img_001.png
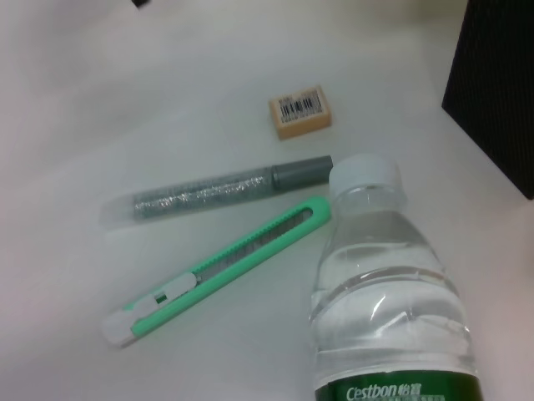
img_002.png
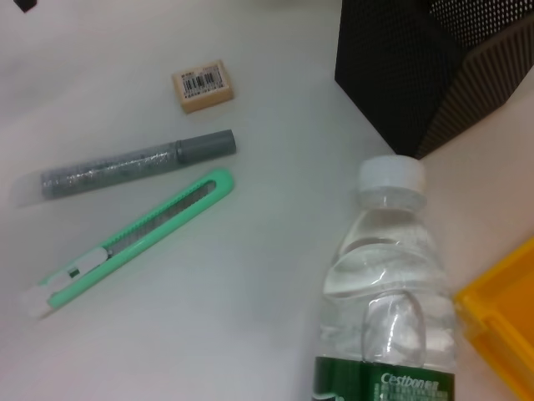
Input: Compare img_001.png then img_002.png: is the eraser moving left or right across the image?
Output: left
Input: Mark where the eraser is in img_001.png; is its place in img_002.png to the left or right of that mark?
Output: left
